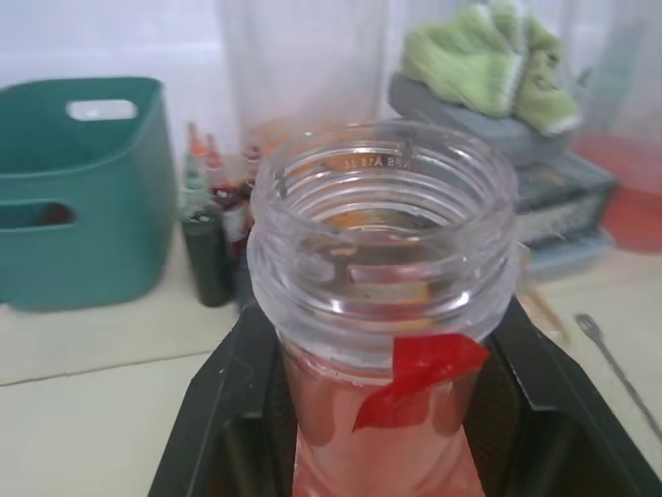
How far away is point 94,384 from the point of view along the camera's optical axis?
12.38 inches

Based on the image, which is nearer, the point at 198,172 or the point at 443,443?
the point at 443,443

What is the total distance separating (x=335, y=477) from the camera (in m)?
0.076

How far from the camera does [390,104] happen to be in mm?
495

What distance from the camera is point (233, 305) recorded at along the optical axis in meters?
0.382

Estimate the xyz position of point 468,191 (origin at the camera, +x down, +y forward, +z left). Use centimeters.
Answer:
(-1.0, 7.0, -2.4)

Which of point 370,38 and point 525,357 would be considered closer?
point 525,357

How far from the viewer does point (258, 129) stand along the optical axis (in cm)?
42.1

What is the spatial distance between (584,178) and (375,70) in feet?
0.769

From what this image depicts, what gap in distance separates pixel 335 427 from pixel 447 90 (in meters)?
0.395

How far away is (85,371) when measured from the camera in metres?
0.324

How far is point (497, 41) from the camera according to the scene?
0.384 m

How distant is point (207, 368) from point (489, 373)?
44mm

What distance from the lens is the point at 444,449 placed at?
0.234 ft

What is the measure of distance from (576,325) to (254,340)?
39.1 centimetres

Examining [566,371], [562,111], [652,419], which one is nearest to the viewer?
[566,371]

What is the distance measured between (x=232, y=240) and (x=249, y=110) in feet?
0.448

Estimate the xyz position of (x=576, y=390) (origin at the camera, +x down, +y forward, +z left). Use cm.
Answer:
(2.1, 5.9, -3.7)

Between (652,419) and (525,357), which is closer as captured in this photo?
(525,357)

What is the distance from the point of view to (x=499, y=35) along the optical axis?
0.381m

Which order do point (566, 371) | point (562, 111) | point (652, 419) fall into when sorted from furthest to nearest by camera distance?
point (562, 111) > point (652, 419) > point (566, 371)

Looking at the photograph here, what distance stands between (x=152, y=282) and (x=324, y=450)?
35.6cm

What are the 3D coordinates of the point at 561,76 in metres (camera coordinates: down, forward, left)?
(-0.166, 0.385, -0.226)
